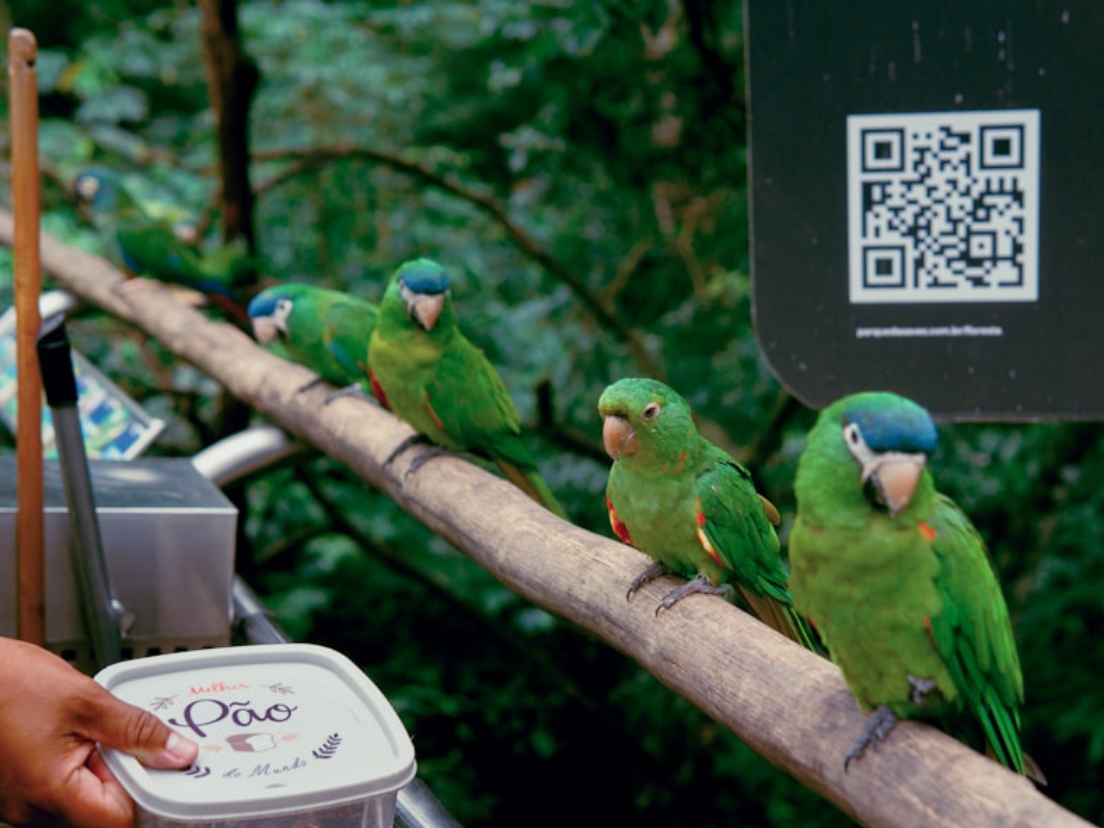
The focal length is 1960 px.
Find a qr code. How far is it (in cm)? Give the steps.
Position in the image: (943, 206)
Endpoints: (851, 280), (1040, 129)
Size in pixels = sqrt((1040 - 851)^2 + (280 - 129)^2) = 242 px
True size: about 17.8 cm
Depth = focal length * true size / size in pixels = 1960 * 17.8 / 242 = 144.2 cm
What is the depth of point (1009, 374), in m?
1.440
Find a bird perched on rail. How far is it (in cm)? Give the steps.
Position in the image: (901, 577)
Endpoints: (831, 406), (1022, 774)
Size in pixels = sqrt((1022 - 831)^2 + (774 - 406)^2) = 415 px
True size: about 22.3 cm
Depth = focal length * true size / size in pixels = 1960 * 22.3 / 415 = 105.3 cm
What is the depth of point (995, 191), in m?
1.434
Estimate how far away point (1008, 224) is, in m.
1.436
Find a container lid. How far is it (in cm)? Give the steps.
Position in the image: (262, 730)
Endpoints: (102, 750), (411, 744)
Size in pixels = sqrt((411 - 102)^2 + (750 - 744)^2) = 309 px
True size: about 16.2 cm
Depth = focal length * true size / size in pixels = 1960 * 16.2 / 309 = 102.8 cm
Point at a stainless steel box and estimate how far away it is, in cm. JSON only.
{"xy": [138, 552], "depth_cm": 137.8}
